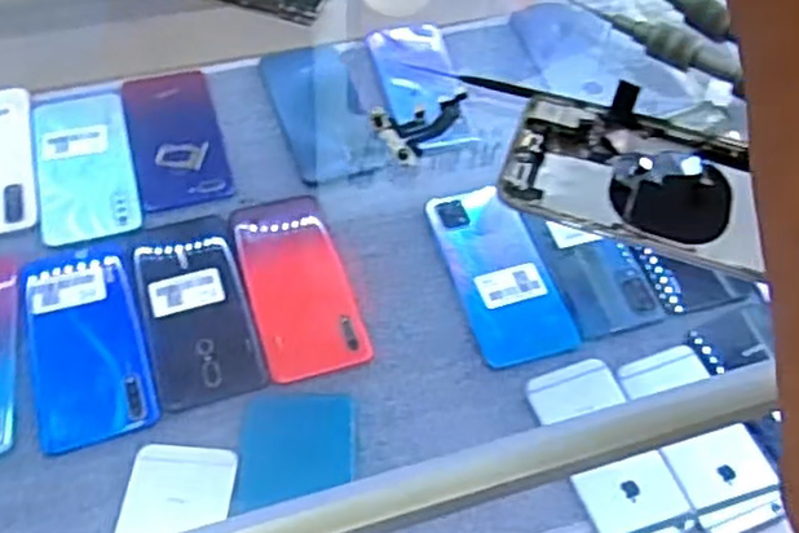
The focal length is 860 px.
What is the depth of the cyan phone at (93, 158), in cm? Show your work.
Edge pixels: (71, 94), (95, 240)
Actual span across the line of sight ≈ 12.1 cm
Span in the image = √((95 − 71)² + (240 − 94)²) = 148 px
Distance = focal length × actual span ÷ span in the image = 860 × 12.1 ÷ 148 = 70.3 cm
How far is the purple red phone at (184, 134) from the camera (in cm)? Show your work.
Edge pixels: (166, 75), (189, 207)
Actual span across the line of sight ≈ 11.4 cm
Span in the image = √((189 − 166)² + (207 − 75)²) = 134 px
Distance = focal length × actual span ÷ span in the image = 860 × 11.4 ÷ 134 = 73.2 cm
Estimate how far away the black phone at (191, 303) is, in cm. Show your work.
Edge pixels: (172, 226), (217, 402)
Actual span across the line of sight ≈ 13.4 cm
Span in the image = √((217 − 172)² + (402 − 226)²) = 182 px
Distance = focal length × actual span ÷ span in the image = 860 × 13.4 ÷ 182 = 63.3 cm
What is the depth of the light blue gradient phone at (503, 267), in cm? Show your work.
Edge pixels: (469, 192), (536, 361)
Actual span across the line of sight ≈ 14.2 cm
Span in the image = √((536 − 469)² + (361 − 192)²) = 182 px
Distance = focal length × actual span ÷ span in the image = 860 × 14.2 ÷ 182 = 67.1 cm
